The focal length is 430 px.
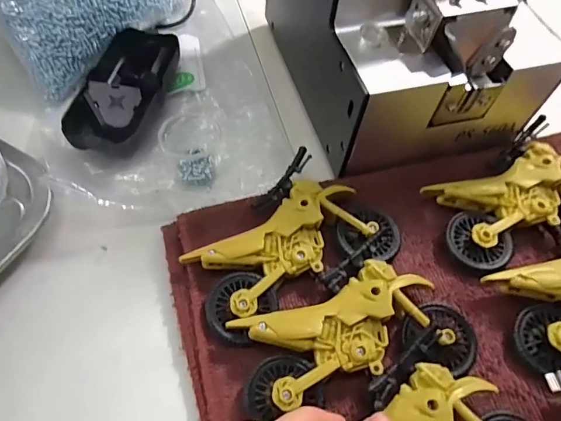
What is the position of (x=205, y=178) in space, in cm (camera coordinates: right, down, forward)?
(-5.0, -2.1, 28.2)

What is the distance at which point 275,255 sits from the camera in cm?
23.9

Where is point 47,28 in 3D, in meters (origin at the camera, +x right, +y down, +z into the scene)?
(-0.163, -0.127, 0.289)

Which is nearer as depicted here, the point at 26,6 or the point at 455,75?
the point at 455,75

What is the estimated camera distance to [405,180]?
0.934 ft

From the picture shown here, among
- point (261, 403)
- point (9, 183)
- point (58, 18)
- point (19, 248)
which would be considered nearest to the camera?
point (261, 403)

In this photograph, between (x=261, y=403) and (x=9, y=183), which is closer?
(x=261, y=403)

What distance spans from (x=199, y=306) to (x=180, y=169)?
0.10m

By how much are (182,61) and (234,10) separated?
0.274 ft

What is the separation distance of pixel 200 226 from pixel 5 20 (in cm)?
21.2

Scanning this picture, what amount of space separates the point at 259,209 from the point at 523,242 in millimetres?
161

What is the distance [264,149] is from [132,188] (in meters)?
0.10

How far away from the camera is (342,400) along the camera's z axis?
216 millimetres

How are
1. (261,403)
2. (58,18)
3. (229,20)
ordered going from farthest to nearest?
(229,20) > (58,18) > (261,403)

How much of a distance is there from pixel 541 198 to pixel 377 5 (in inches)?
5.86

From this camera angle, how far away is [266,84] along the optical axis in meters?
0.34

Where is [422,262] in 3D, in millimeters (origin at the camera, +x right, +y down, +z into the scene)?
(83, 31, 261)

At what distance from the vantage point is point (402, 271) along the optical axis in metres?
0.26

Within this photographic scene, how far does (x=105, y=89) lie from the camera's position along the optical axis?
28.2cm

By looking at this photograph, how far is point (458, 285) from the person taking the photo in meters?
0.25

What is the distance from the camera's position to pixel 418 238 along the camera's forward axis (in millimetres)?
269

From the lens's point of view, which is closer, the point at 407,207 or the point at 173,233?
the point at 173,233

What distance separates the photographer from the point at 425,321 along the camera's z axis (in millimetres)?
222
